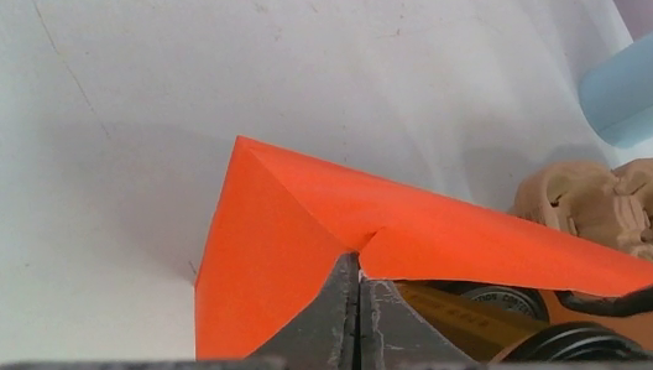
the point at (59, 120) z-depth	15.1 in
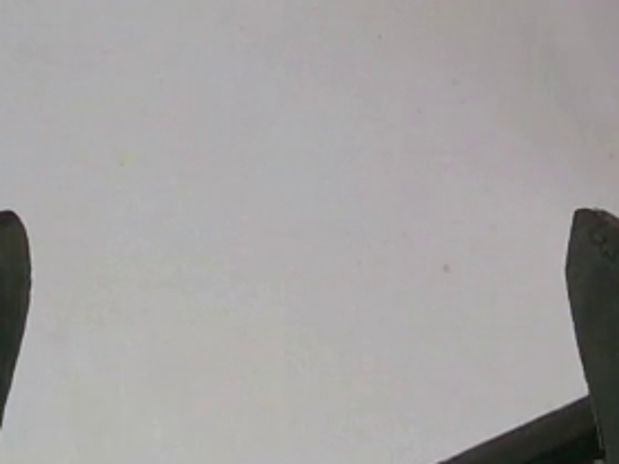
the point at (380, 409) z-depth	17.5 in
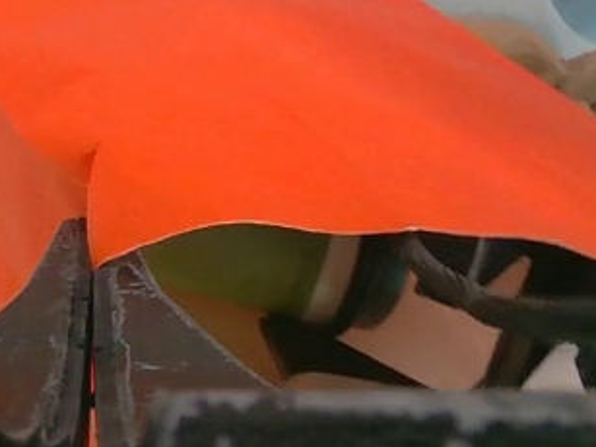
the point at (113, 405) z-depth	2.9 in
